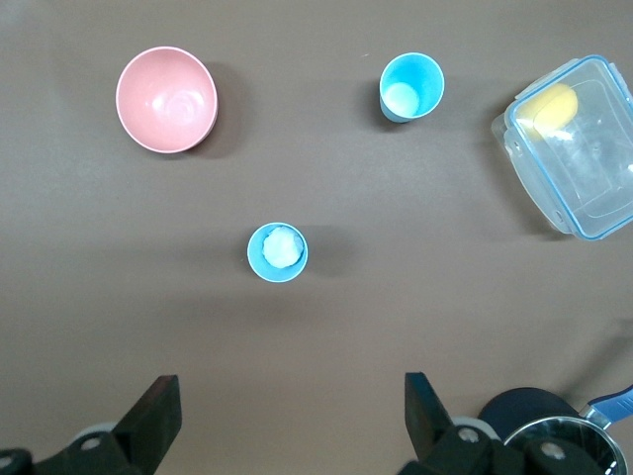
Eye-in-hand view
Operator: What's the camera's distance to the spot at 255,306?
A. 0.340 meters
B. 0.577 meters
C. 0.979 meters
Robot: B.
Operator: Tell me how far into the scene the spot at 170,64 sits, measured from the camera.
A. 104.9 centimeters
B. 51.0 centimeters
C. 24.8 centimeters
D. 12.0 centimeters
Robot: B.
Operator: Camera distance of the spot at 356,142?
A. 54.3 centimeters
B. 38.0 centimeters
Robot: A.
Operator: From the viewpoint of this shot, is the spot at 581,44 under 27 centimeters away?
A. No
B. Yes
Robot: A.
